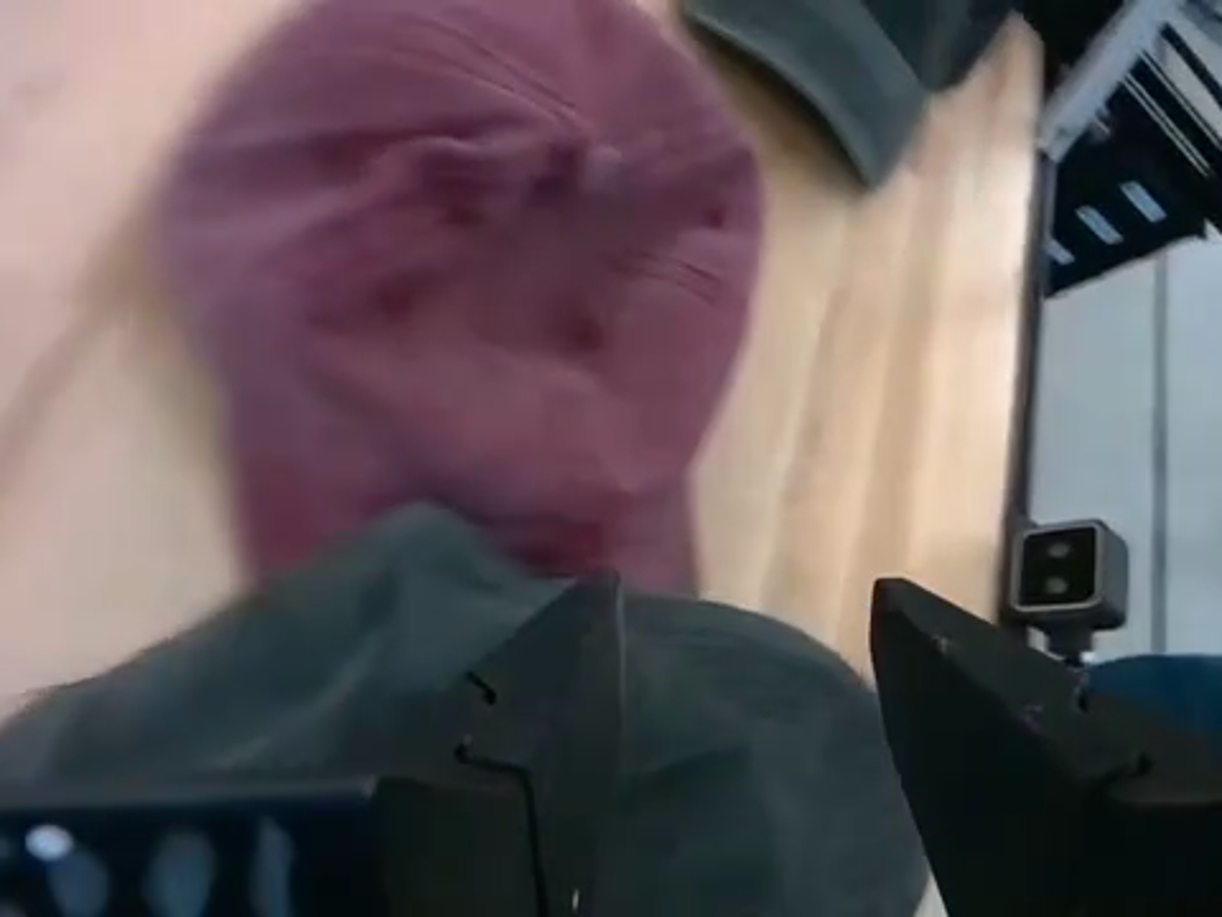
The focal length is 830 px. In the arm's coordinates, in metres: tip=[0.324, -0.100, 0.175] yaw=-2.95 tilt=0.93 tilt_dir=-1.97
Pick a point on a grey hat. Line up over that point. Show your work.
Grey hat: pixel (861, 54)
Spot straight below the gripper: (337, 714)
Offset right in the image ≈ 0.203 m
Offset up in the image ≈ 0.352 m
Image right, in the arm's axes = (cos(yaw), sin(yaw)) = (cos(-2.95), sin(-2.95)) = (-0.982, -0.190)
Image up, in the arm's axes = (-sin(yaw), cos(yaw)) = (0.190, -0.982)
Move = offset right × image right + offset up × image up = 0.203 × (-0.982, -0.190) + 0.352 × (0.190, -0.982) = (-0.132, -0.384) m
New position = tip + move = (0.324, -0.100) + (-0.132, -0.384) = (0.192, -0.484) m
Distance to move = √((-0.132)² + (-0.384)²) = 0.406 m
Lined up already (within 0.02 m)? 0.406 ≥ 0.02, so no
